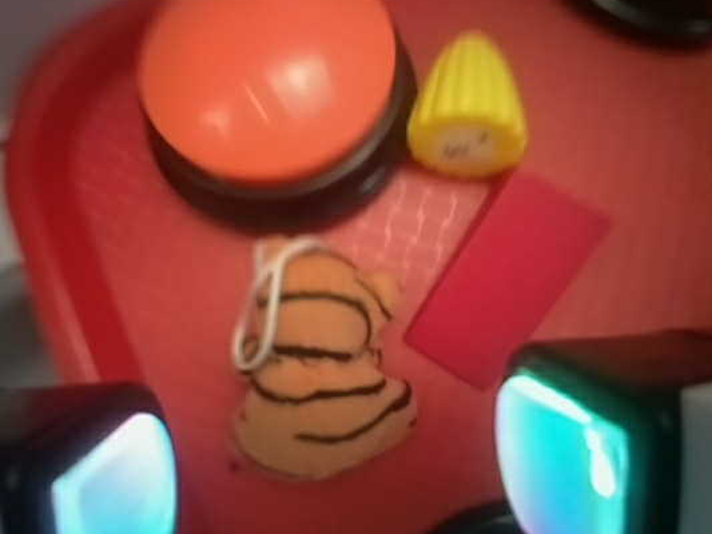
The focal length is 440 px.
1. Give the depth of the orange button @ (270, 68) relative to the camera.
approximately 10.9 centimetres
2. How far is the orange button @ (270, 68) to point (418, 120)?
approximately 4.2 centimetres
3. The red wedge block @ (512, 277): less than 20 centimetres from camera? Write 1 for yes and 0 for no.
1
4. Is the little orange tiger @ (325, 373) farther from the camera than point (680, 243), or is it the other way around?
point (680, 243)
